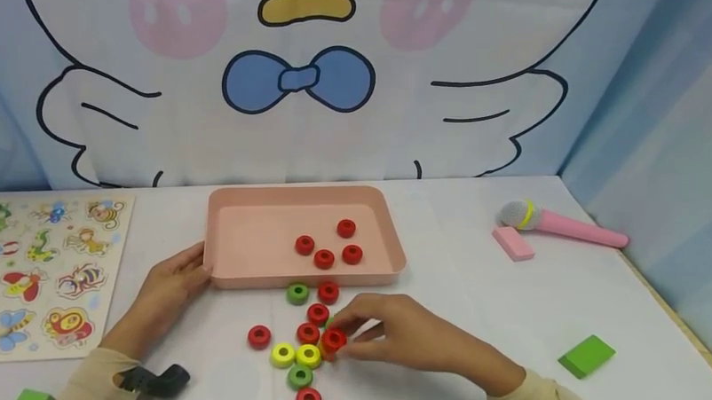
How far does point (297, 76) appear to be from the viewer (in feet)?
1.991

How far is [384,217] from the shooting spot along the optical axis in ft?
2.198

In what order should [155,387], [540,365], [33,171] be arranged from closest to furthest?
[155,387], [540,365], [33,171]

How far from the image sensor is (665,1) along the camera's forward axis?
0.629 m

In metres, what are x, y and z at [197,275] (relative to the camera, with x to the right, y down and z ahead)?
(-0.193, 0.102, 0.499)

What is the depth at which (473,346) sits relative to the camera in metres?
0.422

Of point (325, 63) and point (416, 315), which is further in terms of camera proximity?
point (325, 63)

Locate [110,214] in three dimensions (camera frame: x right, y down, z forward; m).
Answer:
(-0.376, 0.023, 0.608)

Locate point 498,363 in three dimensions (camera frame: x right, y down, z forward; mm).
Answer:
(124, 162, 412)

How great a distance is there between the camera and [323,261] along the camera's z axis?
601 millimetres

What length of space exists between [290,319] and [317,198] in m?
0.215

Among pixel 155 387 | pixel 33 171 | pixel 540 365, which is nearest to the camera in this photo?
pixel 155 387

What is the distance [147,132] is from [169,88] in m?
0.093

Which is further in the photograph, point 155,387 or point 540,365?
point 540,365

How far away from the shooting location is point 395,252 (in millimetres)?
643

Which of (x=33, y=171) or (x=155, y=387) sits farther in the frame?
(x=33, y=171)

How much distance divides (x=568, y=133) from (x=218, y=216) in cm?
58.1

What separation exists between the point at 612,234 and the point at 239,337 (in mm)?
570

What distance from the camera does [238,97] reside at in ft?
1.944

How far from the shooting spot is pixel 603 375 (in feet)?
1.799

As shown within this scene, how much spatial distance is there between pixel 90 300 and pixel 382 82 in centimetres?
51.3

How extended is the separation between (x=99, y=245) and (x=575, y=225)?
0.703 meters

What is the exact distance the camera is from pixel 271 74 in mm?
584
